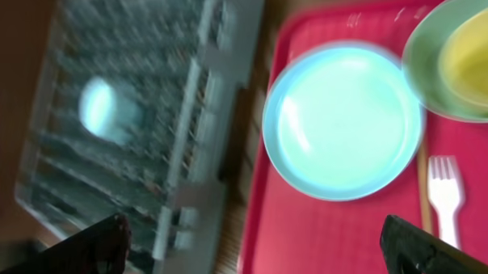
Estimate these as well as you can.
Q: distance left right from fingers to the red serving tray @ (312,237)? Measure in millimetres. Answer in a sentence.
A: The horizontal offset in the image from the tool tip to the red serving tray @ (312,237) is 69 millimetres to the right.
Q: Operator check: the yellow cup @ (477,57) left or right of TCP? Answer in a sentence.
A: To line up with the yellow cup @ (477,57), the gripper must shift right.
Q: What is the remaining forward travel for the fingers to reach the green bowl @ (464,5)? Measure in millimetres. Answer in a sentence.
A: Only counting the approach direction, the green bowl @ (464,5) is forward of the fingertip plane by 189 millimetres.
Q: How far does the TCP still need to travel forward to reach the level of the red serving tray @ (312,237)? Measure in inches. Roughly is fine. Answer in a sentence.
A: Only counting the approach direction, the red serving tray @ (312,237) is forward of the fingertip plane by 7 inches.
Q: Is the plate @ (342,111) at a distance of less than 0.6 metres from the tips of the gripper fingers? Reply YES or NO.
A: YES
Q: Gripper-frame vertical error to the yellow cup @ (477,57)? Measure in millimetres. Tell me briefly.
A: You'd move 39 millimetres up.
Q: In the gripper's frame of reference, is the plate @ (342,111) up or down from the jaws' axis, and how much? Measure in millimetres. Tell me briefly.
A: Move the gripper 41 millimetres down.
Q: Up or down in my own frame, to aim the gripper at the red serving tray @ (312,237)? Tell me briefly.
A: You'd move down.
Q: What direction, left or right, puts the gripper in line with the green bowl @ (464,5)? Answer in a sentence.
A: Relative to my fingers, the green bowl @ (464,5) is on my right.
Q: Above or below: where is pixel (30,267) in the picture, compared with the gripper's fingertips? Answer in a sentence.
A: In the picture, pixel (30,267) is below the gripper's fingertips.
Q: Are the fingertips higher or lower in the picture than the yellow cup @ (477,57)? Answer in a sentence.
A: The fingertips are lower in the picture.
